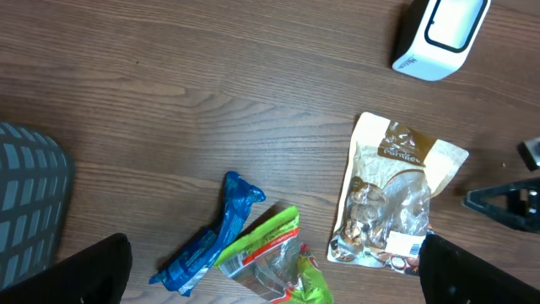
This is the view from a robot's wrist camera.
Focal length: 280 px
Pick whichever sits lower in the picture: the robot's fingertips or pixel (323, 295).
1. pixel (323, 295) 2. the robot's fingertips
1
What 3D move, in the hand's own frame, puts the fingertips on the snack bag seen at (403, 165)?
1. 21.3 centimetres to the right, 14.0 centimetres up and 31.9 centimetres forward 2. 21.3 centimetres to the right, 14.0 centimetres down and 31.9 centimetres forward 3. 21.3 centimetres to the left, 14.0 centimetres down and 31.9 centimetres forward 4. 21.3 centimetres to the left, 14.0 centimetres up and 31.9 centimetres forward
2
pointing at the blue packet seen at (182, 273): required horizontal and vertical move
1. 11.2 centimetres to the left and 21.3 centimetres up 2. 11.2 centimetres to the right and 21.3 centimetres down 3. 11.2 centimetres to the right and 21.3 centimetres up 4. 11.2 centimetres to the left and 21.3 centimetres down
4
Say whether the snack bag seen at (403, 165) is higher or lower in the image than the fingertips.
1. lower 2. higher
2
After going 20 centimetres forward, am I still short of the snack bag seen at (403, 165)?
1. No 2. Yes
2
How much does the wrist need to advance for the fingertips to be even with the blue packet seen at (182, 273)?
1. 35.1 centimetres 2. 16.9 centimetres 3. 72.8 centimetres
2
